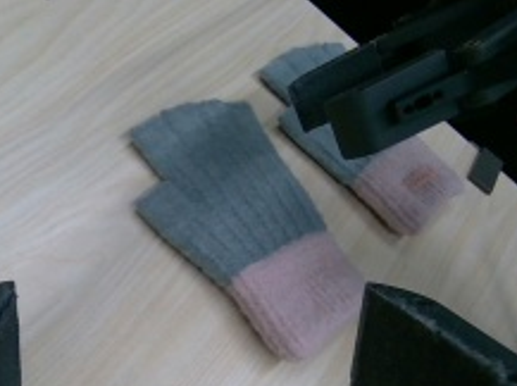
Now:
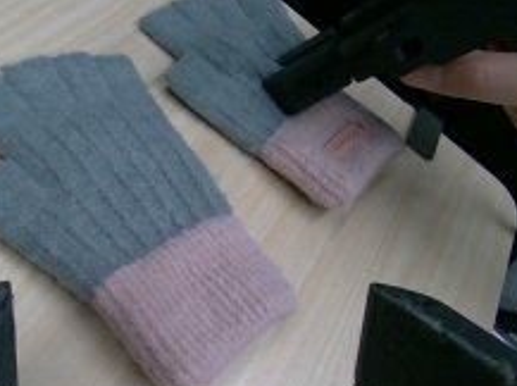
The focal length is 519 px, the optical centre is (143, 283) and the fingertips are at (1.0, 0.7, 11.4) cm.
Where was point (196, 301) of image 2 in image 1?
[302, 293]
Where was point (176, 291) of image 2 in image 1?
[288, 284]
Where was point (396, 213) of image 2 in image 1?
[456, 238]
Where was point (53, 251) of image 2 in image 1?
[202, 249]
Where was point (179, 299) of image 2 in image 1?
[291, 290]
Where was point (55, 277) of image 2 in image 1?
[201, 268]
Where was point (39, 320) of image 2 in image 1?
[188, 297]
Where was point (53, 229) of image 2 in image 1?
[201, 234]
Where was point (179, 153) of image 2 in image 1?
[288, 181]
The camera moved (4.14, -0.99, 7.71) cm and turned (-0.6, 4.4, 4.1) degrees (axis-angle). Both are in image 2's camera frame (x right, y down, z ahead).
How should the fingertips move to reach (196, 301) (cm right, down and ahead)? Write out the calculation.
Same point in image 1: (302, 293)
Lens distortion: small
Corrected for the turn = (302, 293) rotated by (0.6, -4.4, -4.1) degrees = (259, 278)
Shift in x = 259 - 196 = 63 px
Pixels from centre = 259 - 143 = 116 px
Depth = (focal length · move right - pixels from centre · move ahead) / shift = (519 · 4.14 - 116 · 7.71) / 63 = (2148.66 - 894.36) / 63 = 1254.3 / 63 = 19.9 cm
Right of the camera = (x - centre x) · depth / focal length = (196 - 143) · 19.9 / 519 = 2.0 cm
Down from the camera = (y - centre y) · depth / focal length = (301 - 283) · 19.9 / 519 = 0.7 cm
Offset = (right, down, depth) - fingertips = (2.0, 0.7, 19.9) - (1.0, 0.7, 11.4) = (1.0, 0.0, 8.5) cm
Is that point where the fingertips would close? no
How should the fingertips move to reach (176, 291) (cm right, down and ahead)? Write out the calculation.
Same point in image 1: (288, 284)
Lens distortion: small
Corrected for the turn = (288, 284) rotated by (0.6, -4.4, -4.1) degrees = (245, 270)
Shift in x = 245 - 176 = 69 px
Pixels from centre = 245 - 143 = 102 px
Depth = (focal length · move right - pixels from centre · move ahead) / shift = (519 · 4.14 - 102 · 7.71) / 69 = (2148.66 - 786.42) / 69 = 1362.24 / 69 = 19.7 cm
Right of the camera = (x - centre x) · depth / focal length = (176 - 143) · 19.7 / 519 = 1.3 cm
Down from the camera = (y - centre y) · depth / focal length = (291 - 283) · 19.7 / 519 = 0.3 cm
Offset = (right, down, depth) - fingertips = (1.3, 0.3, 19.7) - (1.0, 0.7, 11.4) = (0.3, -0.4, 8.3) cm
Is that point where the fingertips would close? no
